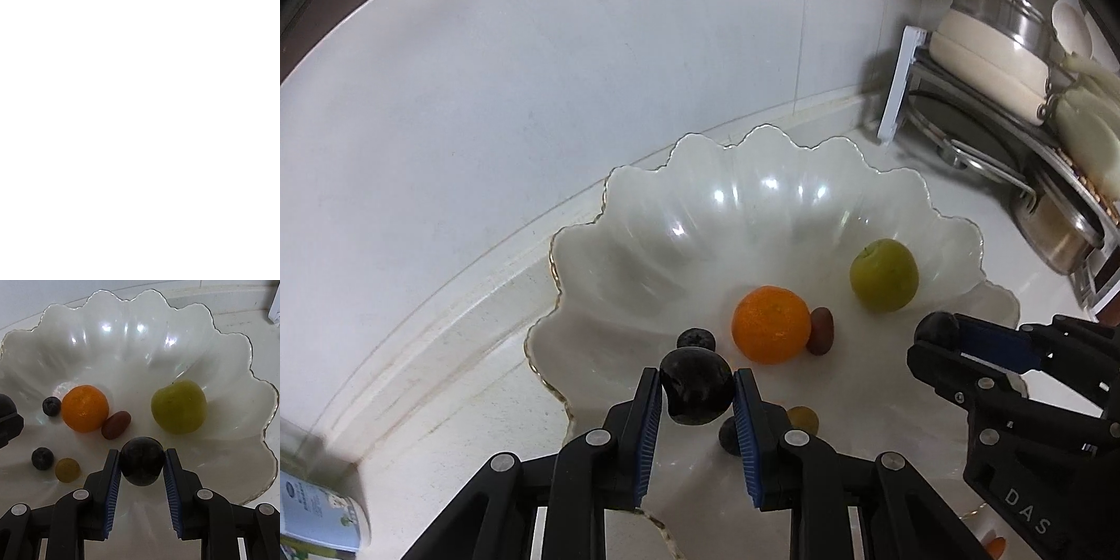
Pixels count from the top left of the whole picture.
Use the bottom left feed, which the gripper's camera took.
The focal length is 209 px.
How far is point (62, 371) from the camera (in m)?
0.238
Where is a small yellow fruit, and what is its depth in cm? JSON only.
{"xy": [67, 470], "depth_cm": 16.5}
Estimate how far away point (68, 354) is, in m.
0.240
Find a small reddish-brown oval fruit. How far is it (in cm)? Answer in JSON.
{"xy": [115, 424], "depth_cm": 18.9}
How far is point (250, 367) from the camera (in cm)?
16.8
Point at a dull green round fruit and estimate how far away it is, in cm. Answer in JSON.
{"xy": [178, 405], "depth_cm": 16.6}
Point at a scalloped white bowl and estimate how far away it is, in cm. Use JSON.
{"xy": [125, 328], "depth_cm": 23.9}
